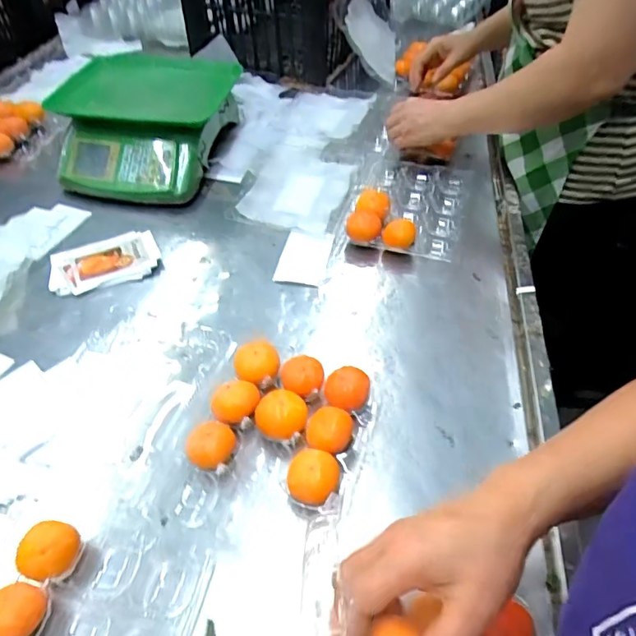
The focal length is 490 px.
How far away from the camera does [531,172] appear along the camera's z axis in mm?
741

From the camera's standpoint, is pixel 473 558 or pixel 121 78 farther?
pixel 121 78

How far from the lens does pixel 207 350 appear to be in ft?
1.97

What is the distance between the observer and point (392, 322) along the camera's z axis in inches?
24.51

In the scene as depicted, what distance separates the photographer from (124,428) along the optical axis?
1.742ft

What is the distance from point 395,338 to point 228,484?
0.857ft

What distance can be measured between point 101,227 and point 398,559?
691 millimetres

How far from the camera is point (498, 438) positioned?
20.02 inches

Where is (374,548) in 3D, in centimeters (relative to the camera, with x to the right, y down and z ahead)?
(3.7, 15.1, 32.3)

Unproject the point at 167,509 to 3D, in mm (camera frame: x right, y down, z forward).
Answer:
(-143, 181, 467)

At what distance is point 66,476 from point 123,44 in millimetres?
1213

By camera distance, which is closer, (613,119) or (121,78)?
(613,119)

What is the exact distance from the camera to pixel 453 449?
50.5 cm

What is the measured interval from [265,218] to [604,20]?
1.608 feet

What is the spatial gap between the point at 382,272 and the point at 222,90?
0.48 m

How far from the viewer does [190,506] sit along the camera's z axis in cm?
47.1

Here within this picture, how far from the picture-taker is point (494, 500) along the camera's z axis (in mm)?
320

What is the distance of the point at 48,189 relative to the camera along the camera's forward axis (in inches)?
33.19

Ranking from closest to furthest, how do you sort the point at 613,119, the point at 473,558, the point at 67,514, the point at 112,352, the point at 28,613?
the point at 473,558 → the point at 28,613 → the point at 67,514 → the point at 112,352 → the point at 613,119

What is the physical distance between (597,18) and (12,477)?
0.81 metres

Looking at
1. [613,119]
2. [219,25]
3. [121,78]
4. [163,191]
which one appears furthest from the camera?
[219,25]

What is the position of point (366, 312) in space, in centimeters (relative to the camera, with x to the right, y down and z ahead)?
(6.2, -0.7, 63.2)

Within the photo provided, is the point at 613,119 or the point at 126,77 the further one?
the point at 126,77
